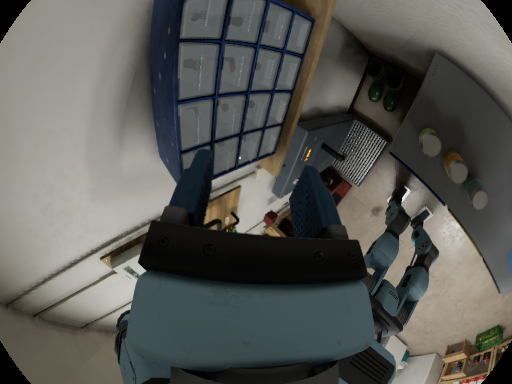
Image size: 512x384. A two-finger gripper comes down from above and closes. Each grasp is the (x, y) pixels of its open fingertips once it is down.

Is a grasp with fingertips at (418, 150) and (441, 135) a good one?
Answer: Yes

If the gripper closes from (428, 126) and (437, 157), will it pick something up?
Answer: Yes

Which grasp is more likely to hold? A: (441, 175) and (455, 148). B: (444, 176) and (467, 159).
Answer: B

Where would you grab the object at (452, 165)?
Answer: [[445, 177], [466, 159]]

